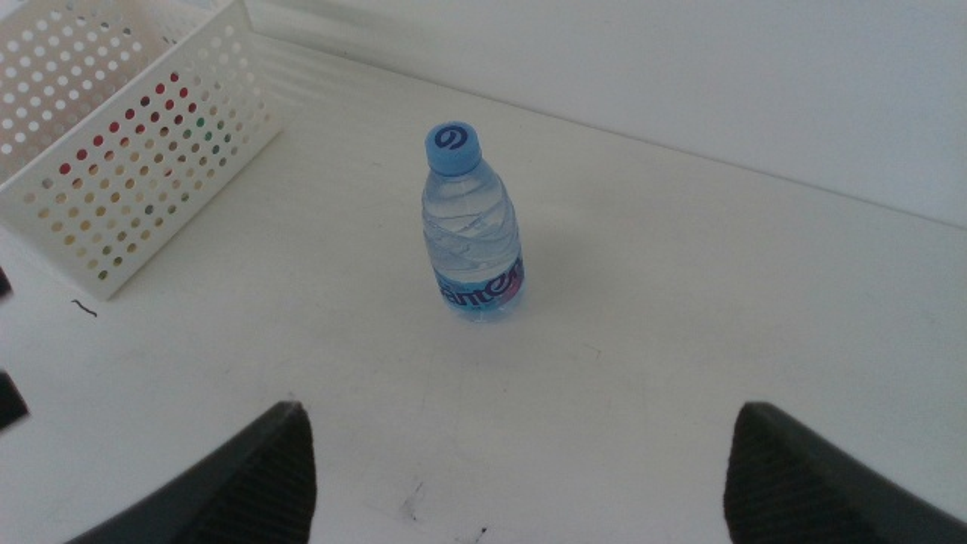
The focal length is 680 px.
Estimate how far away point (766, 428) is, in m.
0.10
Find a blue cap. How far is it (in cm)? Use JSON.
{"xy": [451, 138], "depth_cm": 39.8}
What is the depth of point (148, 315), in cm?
55.9
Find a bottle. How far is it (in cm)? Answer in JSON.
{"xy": [472, 234], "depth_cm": 43.9}
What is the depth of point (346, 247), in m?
0.58
